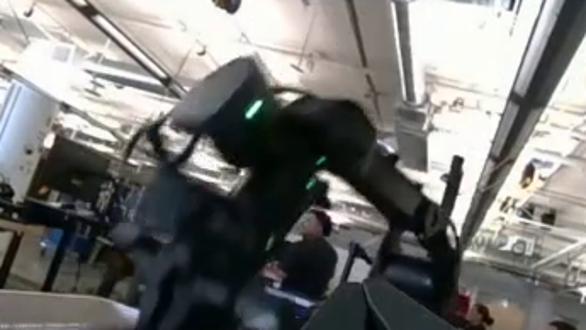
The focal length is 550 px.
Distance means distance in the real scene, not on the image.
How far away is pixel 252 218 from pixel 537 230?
4.91 metres

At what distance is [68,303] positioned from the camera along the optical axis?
508mm

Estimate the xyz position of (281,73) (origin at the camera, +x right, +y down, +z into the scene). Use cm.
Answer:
(-9.6, -75.1, 469.5)

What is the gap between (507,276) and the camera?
4.72 meters

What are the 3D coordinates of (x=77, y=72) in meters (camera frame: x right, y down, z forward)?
(-2.019, -0.857, 5.300)

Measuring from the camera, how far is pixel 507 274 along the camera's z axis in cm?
472.3

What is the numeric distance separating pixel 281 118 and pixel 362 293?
0.33 meters

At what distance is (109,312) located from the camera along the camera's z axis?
0.56 meters

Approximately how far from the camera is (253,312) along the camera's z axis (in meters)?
0.36

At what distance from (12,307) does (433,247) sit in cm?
42.9

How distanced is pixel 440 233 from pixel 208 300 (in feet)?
1.10

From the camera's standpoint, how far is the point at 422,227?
59.4 centimetres

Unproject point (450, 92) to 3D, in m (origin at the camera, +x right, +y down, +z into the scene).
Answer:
(1.122, -0.506, 3.913)

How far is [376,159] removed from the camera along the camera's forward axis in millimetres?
512

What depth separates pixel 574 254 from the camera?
470.4cm

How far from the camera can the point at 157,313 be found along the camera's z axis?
384mm
